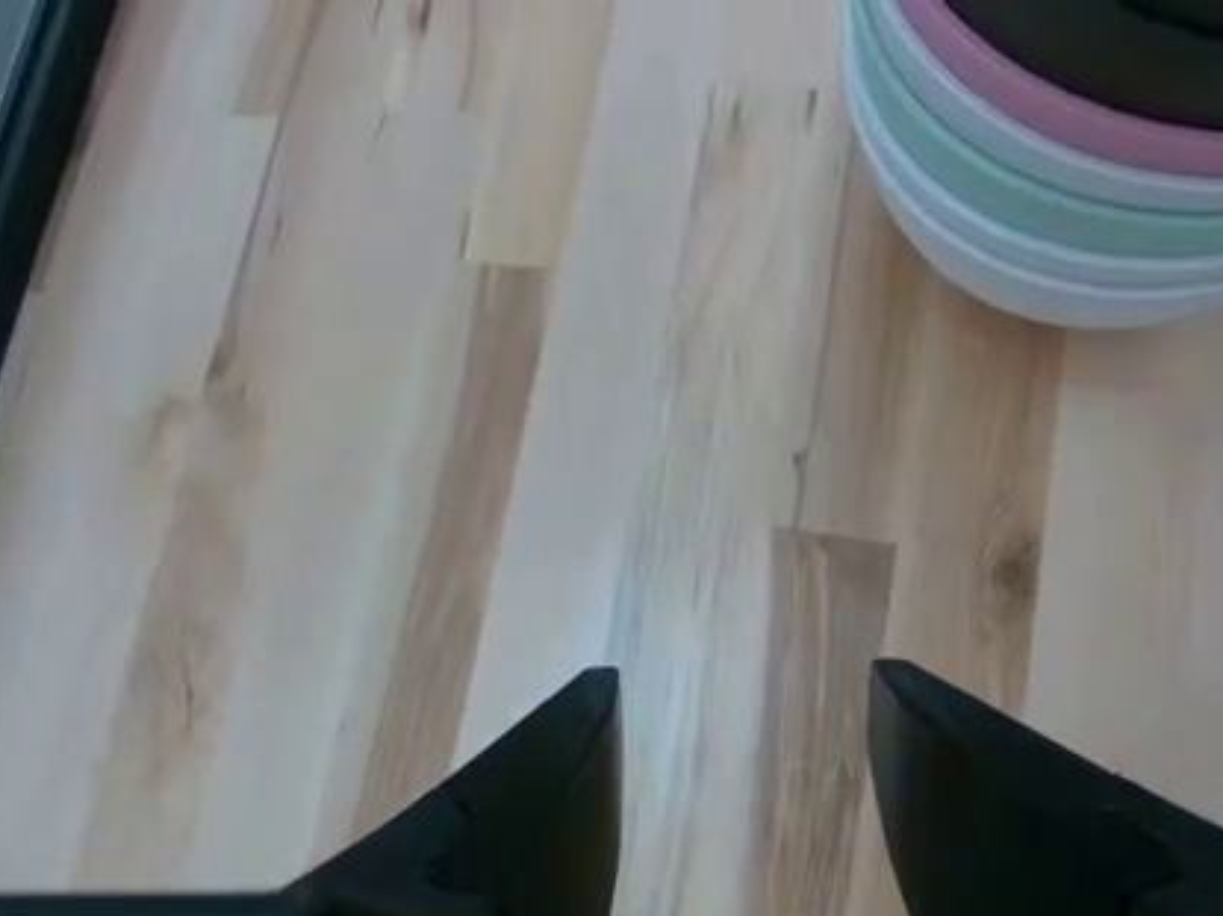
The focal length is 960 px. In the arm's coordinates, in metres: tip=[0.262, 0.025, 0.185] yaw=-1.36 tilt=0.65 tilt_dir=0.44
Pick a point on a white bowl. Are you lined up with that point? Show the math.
White bowl: pixel (1085, 175)
Going straight down, the gripper lands at: (792, 773)
Gap right in the picture ≈ 0.068 m
Gap up in the picture ≈ 0.111 m
Picture right, in the arm's axes = (cos(yaw), sin(yaw)) = (cos(-1.36), sin(-1.36)) = (0.209, -0.978)
Picture up, in the arm's axes = (-sin(yaw), cos(yaw)) = (0.978, 0.209)
Move = gap right * picture right + gap up * picture up = 0.068 * (0.209, -0.978) + 0.111 * (0.978, 0.209) = (0.123, -0.043) m
Target = tip + move = (0.262, 0.025) + (0.123, -0.043) = (0.385, -0.018) m
Distance to move = sqrt(0.123^2 + (-0.043)^2) = 0.130 m
Lined up (within 0.02 m)? 0.130 >= 0.02, so no
